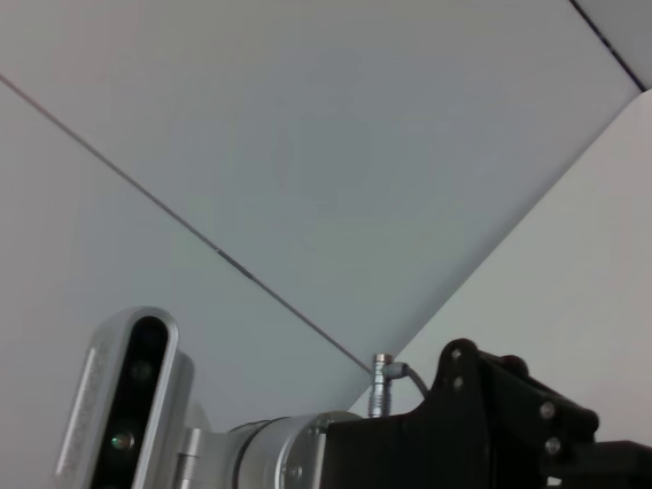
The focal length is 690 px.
When you look at this picture and think about how far things are from the camera, which would you say is nearer, the spot at pixel (305, 463) or the spot at pixel (443, 17)? spot at pixel (305, 463)
Find the depth of the spot at pixel (543, 51). In mm, please. Leave out the unit. 682
Tell me which of the spot at pixel (603, 474) and the spot at pixel (220, 224) is more distant from the lens. spot at pixel (220, 224)
